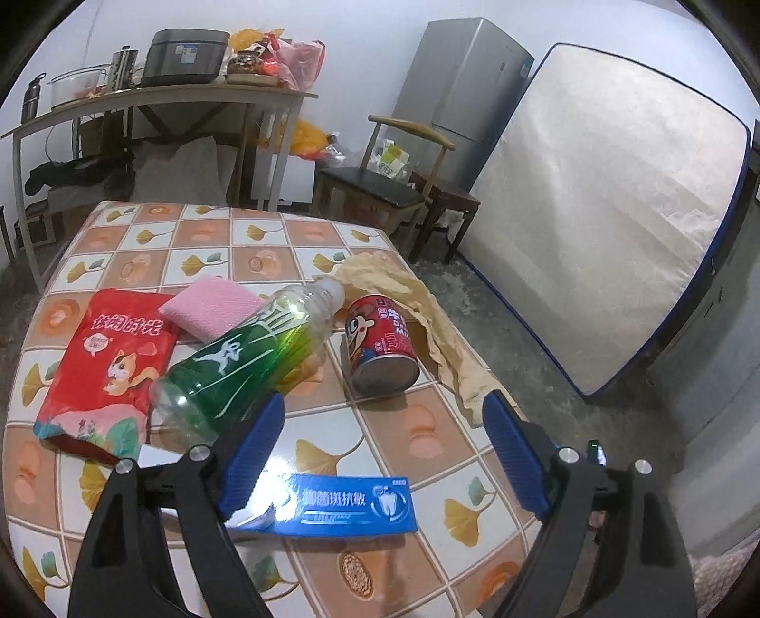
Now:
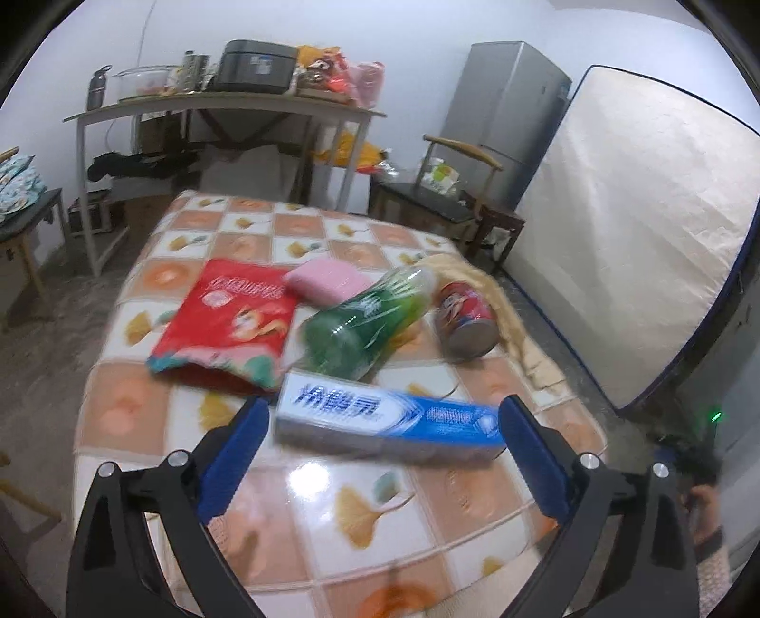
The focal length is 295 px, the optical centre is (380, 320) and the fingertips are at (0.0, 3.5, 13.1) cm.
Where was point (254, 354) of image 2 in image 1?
[121, 416]
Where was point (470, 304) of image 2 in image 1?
[379, 330]
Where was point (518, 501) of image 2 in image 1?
[439, 580]
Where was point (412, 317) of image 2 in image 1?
[299, 354]
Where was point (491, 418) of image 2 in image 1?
[395, 496]
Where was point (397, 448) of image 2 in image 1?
[269, 535]
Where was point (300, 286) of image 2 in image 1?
[175, 320]
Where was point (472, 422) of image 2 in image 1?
[367, 504]
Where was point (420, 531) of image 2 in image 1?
out of view
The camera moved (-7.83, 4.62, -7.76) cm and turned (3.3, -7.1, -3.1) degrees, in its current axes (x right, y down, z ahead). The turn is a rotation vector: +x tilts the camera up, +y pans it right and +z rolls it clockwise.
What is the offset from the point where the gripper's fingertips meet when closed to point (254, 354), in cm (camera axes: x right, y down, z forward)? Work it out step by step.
In image 1: (121, 416)
Lens distortion: too large to triangulate
Depth ~ 25.4 cm
Right of the camera ~ -11.6 cm
Down from the camera ~ 3.1 cm
From the fingertips = (right, down, depth) - fingertips = (-11.6, 3.1, 25.4) - (0.0, 3.5, 13.1) = (-11.6, -0.4, 12.3) cm
If I closed now, would that point be between the fingertips? no
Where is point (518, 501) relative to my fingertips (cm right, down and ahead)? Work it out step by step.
In image 1: (439, 580)
Lens distortion: too large to triangulate
Depth ~ 22.4 cm
Right of the camera ~ 13.5 cm
Down from the camera ~ 17.6 cm
From the fingertips = (right, down, depth) - fingertips = (13.5, 17.6, 22.4) - (0.0, 3.5, 13.1) = (13.5, 14.1, 9.3) cm
If I closed now, would that point be between the fingertips? no
